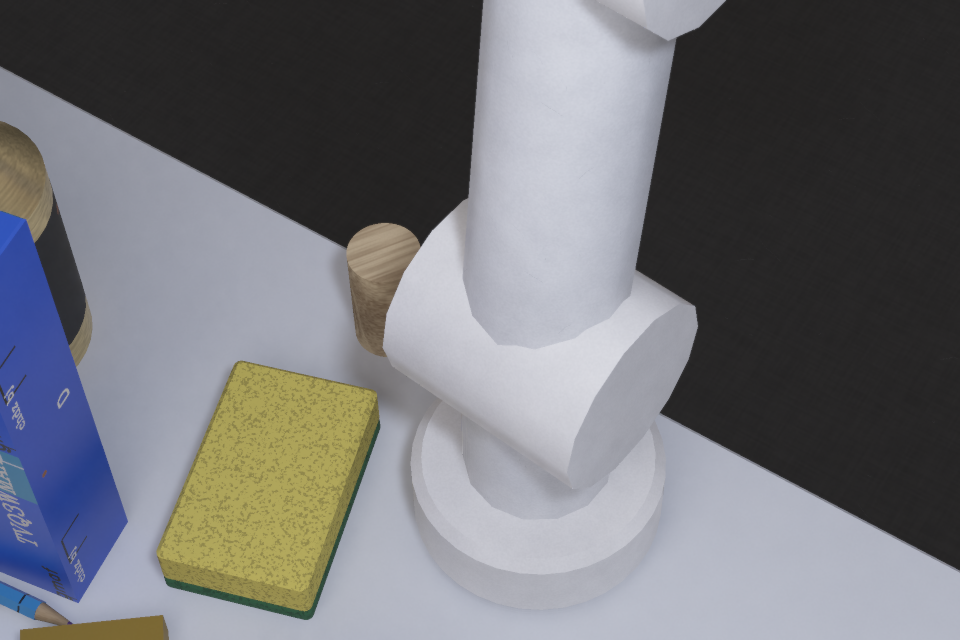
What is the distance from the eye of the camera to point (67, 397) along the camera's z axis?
626 mm

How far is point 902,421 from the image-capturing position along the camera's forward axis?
165.3 centimetres

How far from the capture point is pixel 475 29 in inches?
76.05

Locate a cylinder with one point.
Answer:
[377, 277]

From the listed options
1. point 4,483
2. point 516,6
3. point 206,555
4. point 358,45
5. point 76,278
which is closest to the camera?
point 516,6

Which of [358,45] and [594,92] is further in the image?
[358,45]

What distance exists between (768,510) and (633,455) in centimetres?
6.3

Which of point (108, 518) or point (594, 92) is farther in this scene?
point (108, 518)

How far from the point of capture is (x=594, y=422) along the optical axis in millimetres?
589

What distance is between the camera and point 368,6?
1.953 m

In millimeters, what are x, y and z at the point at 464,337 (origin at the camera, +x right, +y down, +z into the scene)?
(-5, 5, 597)

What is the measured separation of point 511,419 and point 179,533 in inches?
5.86

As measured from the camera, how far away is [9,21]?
76.69 inches

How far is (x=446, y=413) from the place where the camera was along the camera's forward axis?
0.694 meters

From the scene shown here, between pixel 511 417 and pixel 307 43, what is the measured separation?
1.375 metres

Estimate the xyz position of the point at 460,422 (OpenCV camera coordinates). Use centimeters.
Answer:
(-0.7, 3.7, 69.2)

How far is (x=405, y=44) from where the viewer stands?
6.302 feet

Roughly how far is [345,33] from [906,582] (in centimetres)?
133.2
